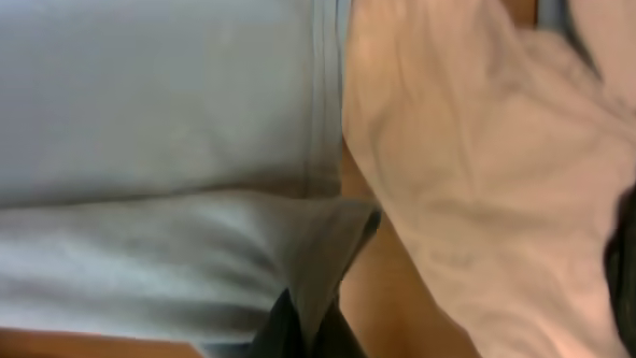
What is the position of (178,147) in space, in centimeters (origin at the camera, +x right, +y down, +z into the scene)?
(-12.2, -2.7, 30.0)

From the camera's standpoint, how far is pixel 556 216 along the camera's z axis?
297 millimetres

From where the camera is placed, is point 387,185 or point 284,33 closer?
point 284,33

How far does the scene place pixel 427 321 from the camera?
1.206 ft

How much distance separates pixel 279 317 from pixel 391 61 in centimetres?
27.2

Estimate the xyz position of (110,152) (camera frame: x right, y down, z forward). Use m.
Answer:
(-0.184, -0.024, 0.301)

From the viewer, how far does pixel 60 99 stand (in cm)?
29.9

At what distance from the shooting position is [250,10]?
28.7 centimetres

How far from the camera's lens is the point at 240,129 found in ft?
0.98

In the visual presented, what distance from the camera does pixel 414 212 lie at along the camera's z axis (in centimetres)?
32.2

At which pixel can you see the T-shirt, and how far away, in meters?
(136, 116), 0.300 meters

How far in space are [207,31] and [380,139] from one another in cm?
17.7

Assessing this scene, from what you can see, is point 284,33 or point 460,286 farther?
point 460,286

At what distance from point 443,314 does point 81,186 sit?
1.217ft

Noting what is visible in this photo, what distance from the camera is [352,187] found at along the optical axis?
1.099 feet

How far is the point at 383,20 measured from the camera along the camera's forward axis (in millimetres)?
293

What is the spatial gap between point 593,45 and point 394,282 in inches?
10.04
